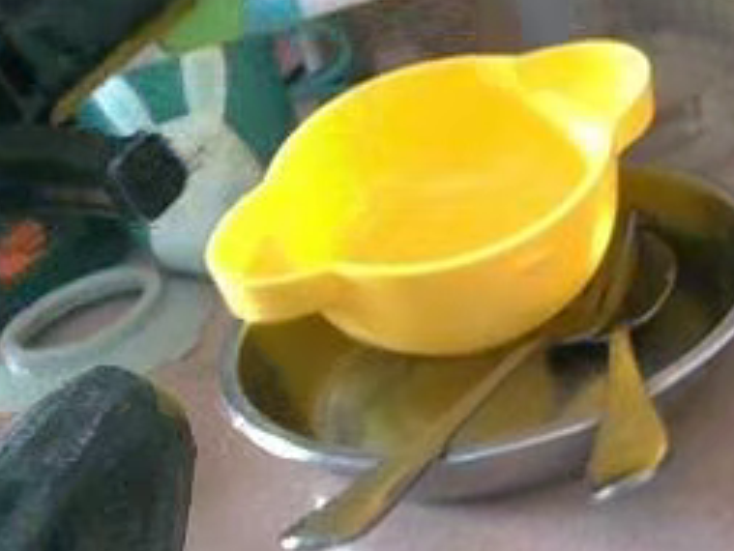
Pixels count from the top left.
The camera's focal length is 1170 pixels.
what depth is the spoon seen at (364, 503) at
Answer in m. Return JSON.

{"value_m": 0.267}

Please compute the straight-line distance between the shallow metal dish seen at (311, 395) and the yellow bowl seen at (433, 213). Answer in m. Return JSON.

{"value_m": 0.069}

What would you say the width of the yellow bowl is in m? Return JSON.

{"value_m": 0.114}

